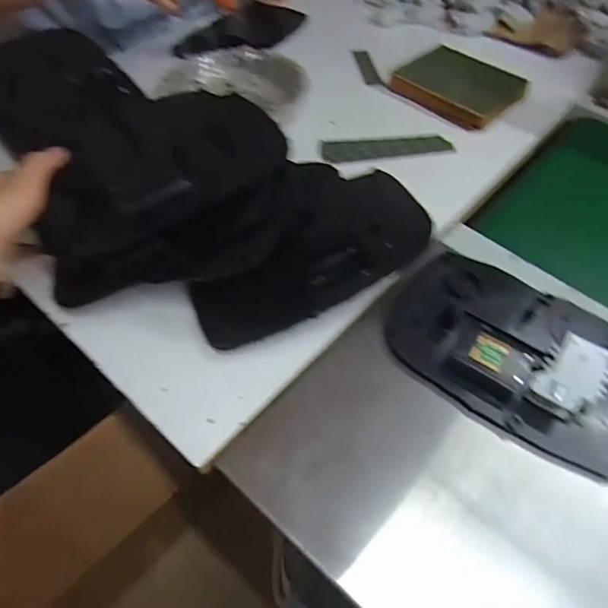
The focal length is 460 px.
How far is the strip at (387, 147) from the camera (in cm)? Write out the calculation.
Edges: (320, 152), (453, 146)
Physical size ≈ 17.0 cm
Size in the image = √((453 − 320)² + (152 − 146)²) = 133 px
Distance = focal length × physical size / size in the image = 460 × 17.0 / 133 = 58.8 cm
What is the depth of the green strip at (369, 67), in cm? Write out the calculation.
Edges: (357, 50), (375, 85)
Physical size ≈ 6.2 cm
Size in the image = √((375 − 357)² + (85 − 50)²) = 39 px
Distance = focal length × physical size / size in the image = 460 × 6.2 / 39 = 73.1 cm
